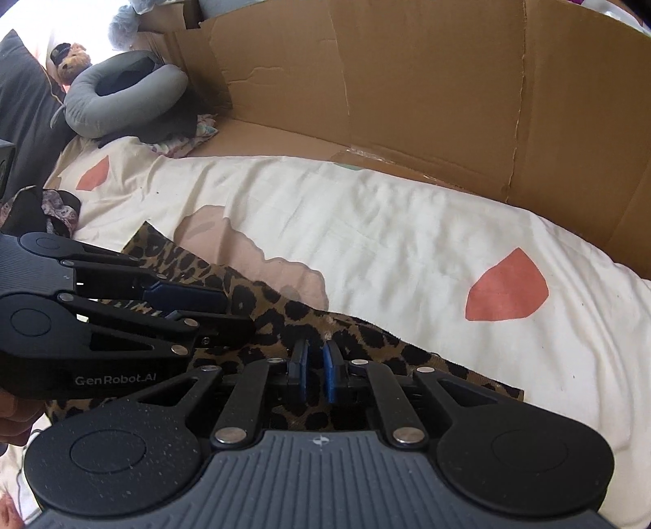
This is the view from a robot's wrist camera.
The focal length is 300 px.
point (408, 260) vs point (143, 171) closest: point (408, 260)
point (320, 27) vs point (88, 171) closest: point (320, 27)
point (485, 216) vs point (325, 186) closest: point (485, 216)
